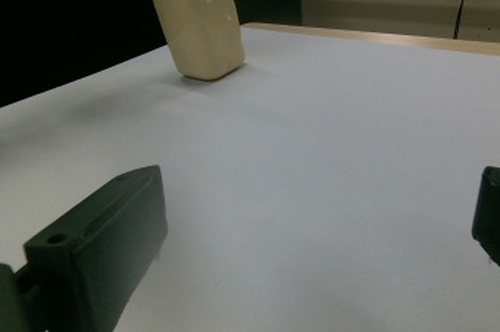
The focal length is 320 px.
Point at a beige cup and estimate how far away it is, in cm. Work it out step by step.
Position in the image: (200, 28)
Endpoints: (166, 42), (238, 22)
Span in pixels = sqrt((238 - 166)**2 + (42 - 22)**2) = 75 px
Real span ~ 10.1 cm
Depth = focal length * real span / span in pixels = 320 * 10.1 / 75 = 43.1 cm
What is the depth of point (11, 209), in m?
0.275
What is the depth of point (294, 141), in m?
0.294
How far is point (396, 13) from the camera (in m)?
1.460
